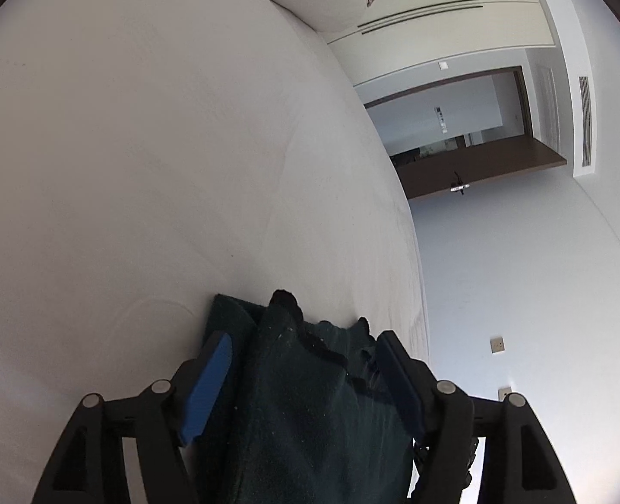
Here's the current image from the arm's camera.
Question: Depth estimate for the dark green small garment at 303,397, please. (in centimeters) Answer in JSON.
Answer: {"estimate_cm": 16.0}

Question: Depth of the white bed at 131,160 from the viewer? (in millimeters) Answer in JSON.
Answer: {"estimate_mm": 111}

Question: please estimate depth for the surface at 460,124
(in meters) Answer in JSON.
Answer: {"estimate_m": 3.124}

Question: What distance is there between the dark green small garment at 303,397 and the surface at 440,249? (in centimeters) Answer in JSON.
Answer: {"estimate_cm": 206.8}

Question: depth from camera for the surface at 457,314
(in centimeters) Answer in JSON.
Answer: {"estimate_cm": 155.7}

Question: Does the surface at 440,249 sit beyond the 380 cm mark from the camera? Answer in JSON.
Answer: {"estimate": false}

